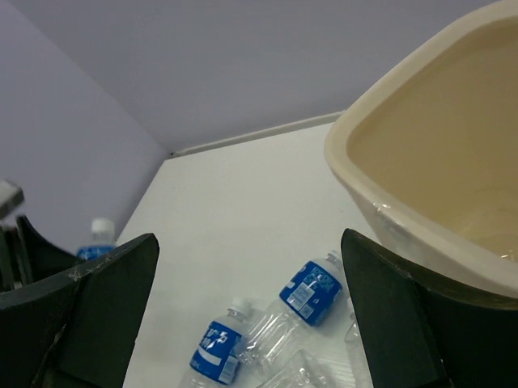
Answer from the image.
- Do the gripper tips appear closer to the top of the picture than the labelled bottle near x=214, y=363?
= yep
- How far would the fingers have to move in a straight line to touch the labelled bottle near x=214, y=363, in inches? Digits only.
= 13.7
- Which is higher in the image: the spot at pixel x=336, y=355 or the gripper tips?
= the gripper tips
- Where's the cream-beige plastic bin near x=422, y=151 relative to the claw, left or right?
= right
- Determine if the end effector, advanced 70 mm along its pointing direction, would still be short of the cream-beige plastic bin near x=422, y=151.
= yep
